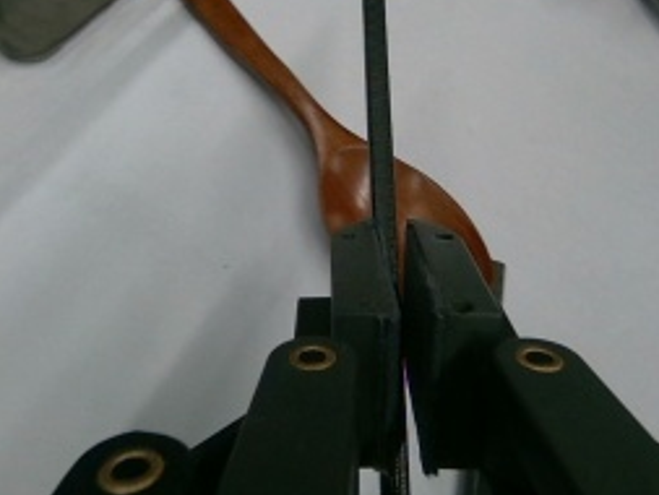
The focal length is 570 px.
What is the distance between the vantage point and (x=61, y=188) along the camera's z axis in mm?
178

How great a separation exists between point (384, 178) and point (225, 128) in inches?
4.11

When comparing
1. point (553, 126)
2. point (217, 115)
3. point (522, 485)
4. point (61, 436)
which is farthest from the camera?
point (553, 126)

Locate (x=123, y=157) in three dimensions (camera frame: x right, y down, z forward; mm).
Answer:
(-68, -30, 186)

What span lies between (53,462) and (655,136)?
238 mm

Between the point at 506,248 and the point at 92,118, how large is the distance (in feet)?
0.48

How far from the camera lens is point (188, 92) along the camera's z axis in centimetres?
20.2

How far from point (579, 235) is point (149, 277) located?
0.14m

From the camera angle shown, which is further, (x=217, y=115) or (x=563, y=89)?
(x=563, y=89)

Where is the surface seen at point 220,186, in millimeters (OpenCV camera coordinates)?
(-36, -20, 186)

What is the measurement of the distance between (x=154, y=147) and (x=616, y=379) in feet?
0.54

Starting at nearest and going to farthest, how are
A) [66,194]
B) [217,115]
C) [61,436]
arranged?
[61,436] < [66,194] < [217,115]

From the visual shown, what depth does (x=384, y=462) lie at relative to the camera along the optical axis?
0.277ft

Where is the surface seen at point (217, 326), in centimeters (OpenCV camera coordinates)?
(-3.2, 2.3, 16.4)

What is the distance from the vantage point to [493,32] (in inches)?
9.50

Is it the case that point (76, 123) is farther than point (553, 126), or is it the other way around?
point (553, 126)

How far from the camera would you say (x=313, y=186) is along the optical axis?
0.19 m

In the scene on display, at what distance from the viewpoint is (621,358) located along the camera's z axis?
0.18 meters

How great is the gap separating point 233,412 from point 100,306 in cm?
4.9

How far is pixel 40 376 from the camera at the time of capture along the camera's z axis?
152mm

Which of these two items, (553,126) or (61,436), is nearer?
(61,436)

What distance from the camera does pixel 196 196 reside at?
7.20 inches

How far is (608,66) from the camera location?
24.1 centimetres
